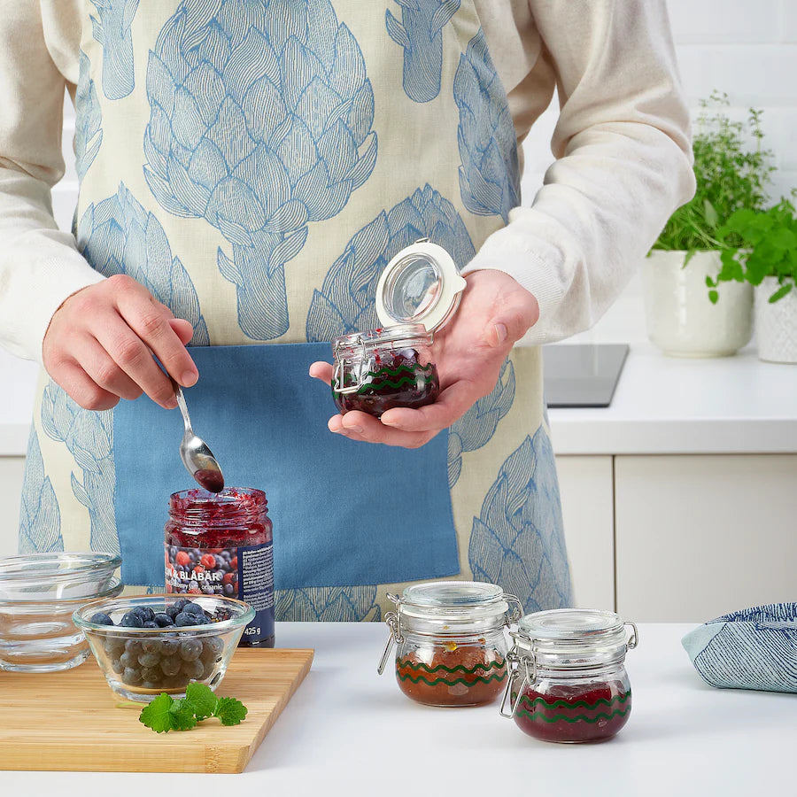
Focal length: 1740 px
Query: closest to cam between the white ceramic plant pot seen at (693, 306) and the clear glass jar seen at (224, 553)? Reply in plain English.
Result: The nearer to the camera, of the white ceramic plant pot seen at (693, 306) and the clear glass jar seen at (224, 553), is the clear glass jar.
Query: I'd like the distance from the camera to the metal spoon seen at (197, 452). No need to be exact. Reply in plain English.
Result: The photo places the metal spoon seen at (197, 452) at a depth of 1.3 m.
Query: Would a 0.065 m slot accommodate the white ceramic plant pot seen at (693, 306) widthwise? Yes or no?
Result: No
Query: Does a 0.06 m opening suffice to grasp the clear glass jar seen at (224, 553) across its width? Yes or no?
Result: No
